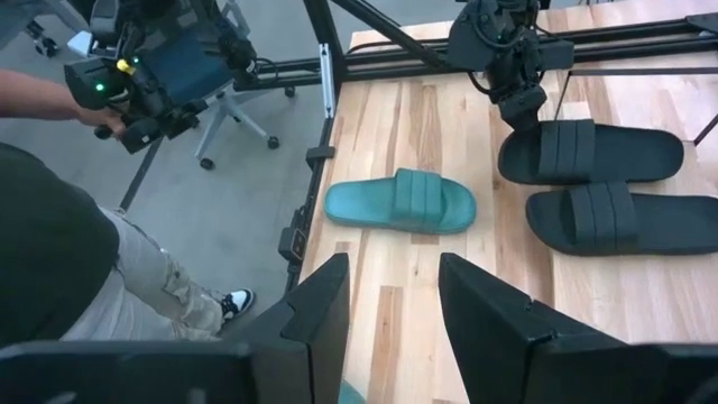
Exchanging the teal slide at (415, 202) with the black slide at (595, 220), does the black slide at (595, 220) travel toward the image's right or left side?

left

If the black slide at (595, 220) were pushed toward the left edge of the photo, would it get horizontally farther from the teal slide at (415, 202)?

no

